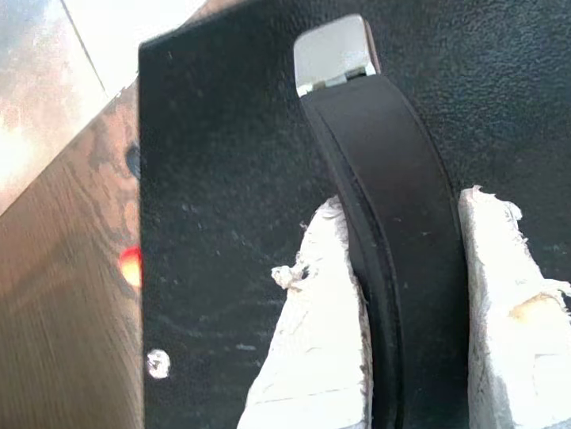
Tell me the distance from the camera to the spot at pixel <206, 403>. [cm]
13.5 cm

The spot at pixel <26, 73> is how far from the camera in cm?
64.8 cm

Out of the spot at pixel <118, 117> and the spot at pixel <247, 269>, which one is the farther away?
the spot at pixel <118, 117>

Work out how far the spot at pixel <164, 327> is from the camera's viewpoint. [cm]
14.7 cm

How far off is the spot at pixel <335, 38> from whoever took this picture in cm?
14.3 cm

